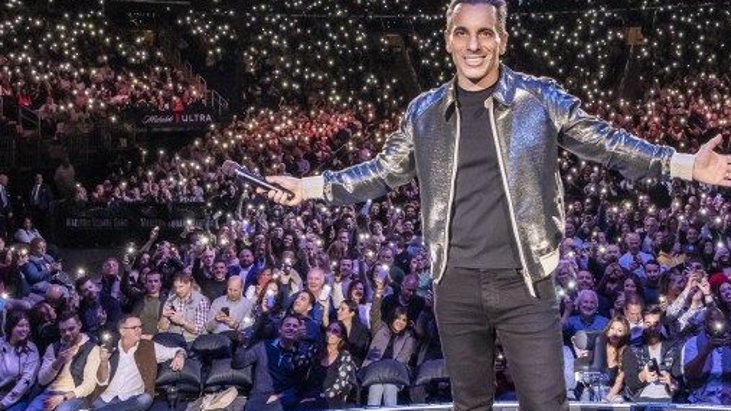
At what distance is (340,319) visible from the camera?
6.75 meters

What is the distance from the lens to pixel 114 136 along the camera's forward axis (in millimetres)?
19263

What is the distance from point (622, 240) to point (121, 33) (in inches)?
708

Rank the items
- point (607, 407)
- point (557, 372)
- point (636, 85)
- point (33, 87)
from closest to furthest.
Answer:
point (557, 372) → point (607, 407) → point (33, 87) → point (636, 85)

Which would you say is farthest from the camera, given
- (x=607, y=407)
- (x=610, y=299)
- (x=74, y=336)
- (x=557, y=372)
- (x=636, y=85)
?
(x=636, y=85)

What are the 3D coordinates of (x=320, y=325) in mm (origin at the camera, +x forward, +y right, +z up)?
(6241, -306, -859)

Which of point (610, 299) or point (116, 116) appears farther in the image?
point (116, 116)

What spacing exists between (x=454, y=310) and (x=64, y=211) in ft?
47.6

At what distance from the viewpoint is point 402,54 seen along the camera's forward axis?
25.4 m

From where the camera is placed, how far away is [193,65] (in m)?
25.3

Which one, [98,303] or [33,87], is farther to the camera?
[33,87]

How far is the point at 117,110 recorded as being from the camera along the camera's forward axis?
19.8 metres

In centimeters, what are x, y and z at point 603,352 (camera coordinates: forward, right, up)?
(569, 162, -100)

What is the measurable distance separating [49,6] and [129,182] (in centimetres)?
896

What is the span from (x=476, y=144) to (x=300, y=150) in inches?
646

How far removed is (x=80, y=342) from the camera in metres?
6.08

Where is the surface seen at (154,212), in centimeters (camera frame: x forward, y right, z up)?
(1545, -354, -14)

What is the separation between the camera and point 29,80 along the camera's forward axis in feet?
65.2

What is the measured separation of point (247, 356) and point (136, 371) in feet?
2.37

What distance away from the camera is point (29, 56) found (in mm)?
21101

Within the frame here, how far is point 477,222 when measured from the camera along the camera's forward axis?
2.28 metres

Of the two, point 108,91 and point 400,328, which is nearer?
point 400,328

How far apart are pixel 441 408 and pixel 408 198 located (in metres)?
10.1
